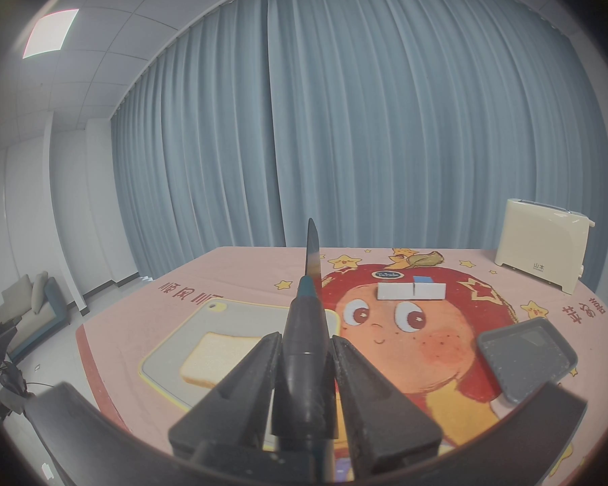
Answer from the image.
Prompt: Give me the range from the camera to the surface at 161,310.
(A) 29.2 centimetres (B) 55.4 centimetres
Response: (A)

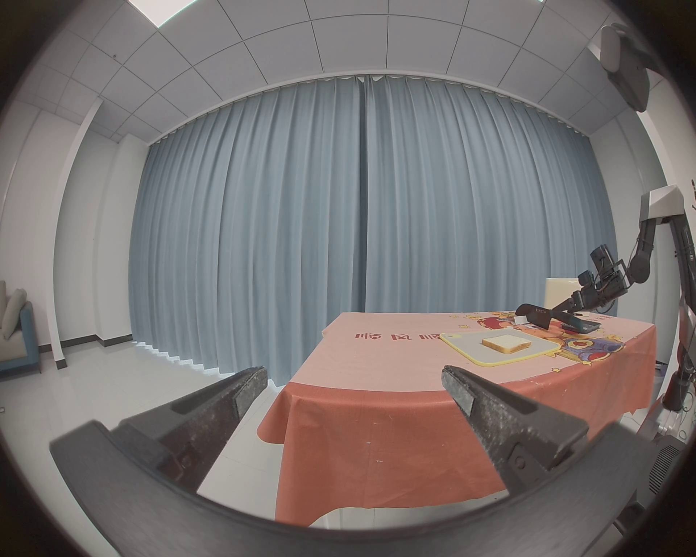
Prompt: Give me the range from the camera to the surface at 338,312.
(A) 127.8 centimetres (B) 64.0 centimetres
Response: (A)

